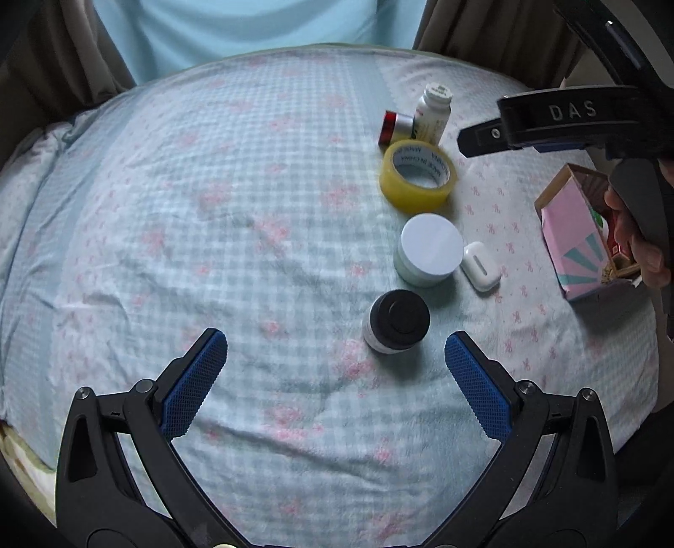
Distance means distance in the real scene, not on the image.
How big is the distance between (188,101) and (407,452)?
682mm

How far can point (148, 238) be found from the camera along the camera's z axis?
27.8 cm

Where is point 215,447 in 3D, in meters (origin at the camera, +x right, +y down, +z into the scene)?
(-0.119, 0.184, 0.182)

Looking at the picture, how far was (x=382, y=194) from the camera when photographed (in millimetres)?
318

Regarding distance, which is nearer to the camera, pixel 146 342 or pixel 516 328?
pixel 146 342

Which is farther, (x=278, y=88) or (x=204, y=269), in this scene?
(x=278, y=88)

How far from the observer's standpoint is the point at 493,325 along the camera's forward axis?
0.819 ft

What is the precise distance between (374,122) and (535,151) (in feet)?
1.122

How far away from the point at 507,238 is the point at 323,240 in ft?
0.814

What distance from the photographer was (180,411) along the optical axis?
0.208 feet

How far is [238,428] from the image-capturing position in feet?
0.633

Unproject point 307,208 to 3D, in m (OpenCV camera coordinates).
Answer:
(-0.035, -0.060, 0.304)

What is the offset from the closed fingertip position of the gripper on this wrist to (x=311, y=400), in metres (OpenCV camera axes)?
(-0.024, 0.097, 0.083)

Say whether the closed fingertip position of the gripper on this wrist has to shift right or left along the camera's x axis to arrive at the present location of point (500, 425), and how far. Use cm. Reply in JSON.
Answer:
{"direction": "right", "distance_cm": 5.3}

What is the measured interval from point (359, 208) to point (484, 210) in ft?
0.583

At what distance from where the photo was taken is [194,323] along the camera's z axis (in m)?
0.238

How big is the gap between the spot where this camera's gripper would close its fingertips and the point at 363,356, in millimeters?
123

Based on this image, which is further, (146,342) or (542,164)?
(542,164)

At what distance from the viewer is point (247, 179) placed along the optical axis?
320 mm

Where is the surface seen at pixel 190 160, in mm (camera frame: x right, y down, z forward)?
(-229, -152, 336)

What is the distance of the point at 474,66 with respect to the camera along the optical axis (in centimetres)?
52.0

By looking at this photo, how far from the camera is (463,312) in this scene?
10.13 inches

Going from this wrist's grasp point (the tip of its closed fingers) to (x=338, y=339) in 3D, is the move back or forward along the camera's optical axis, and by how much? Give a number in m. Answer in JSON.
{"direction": "forward", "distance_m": 0.111}

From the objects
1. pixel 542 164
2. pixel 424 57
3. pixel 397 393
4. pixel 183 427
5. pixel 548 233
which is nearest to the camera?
pixel 183 427

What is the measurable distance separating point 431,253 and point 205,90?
55.7 centimetres

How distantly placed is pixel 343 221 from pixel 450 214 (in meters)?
0.141

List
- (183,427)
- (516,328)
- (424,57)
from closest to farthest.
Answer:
(183,427) < (516,328) < (424,57)
